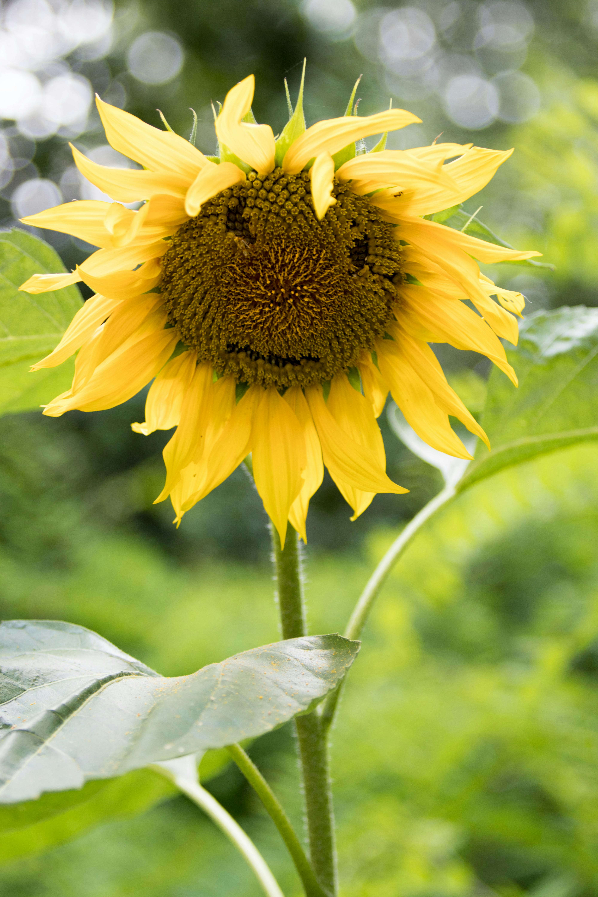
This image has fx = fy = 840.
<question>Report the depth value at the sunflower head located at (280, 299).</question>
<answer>291 mm</answer>
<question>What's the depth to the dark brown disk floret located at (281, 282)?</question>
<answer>286 mm</answer>
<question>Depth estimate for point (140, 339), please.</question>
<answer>297 mm</answer>
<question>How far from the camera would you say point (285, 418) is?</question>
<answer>304 mm</answer>
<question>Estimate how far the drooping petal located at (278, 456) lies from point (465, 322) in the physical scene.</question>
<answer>79 mm</answer>
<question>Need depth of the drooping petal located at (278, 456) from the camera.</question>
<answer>299 mm</answer>
